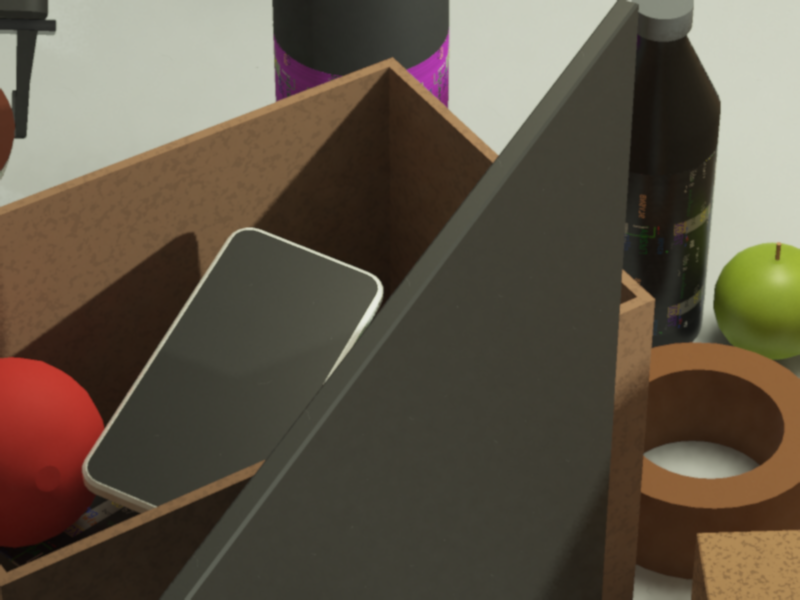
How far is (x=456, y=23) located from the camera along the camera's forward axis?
1745 millimetres

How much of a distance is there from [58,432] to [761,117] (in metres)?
0.58

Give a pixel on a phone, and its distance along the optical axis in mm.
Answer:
(232, 370), 1264 mm

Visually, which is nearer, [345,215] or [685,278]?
[345,215]

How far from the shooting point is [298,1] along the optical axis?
142.9 cm

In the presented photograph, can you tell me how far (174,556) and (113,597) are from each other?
0.03 metres

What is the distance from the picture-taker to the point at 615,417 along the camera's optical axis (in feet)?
4.10

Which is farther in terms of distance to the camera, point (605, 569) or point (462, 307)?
point (605, 569)

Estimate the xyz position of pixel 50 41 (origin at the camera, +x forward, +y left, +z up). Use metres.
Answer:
(1.731, 0.204, 0.151)

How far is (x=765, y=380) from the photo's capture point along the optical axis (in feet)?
4.71

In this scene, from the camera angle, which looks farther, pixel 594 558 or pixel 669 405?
pixel 669 405

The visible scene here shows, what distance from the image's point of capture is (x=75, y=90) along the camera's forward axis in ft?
5.56

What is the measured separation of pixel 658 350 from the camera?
4.769 ft

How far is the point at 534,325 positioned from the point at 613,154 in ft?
0.24

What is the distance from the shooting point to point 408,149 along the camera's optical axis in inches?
53.37

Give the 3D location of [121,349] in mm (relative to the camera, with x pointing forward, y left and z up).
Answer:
(1349, 127, -23)

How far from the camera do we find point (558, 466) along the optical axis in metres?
1.14

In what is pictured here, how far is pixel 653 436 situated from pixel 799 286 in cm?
10.7
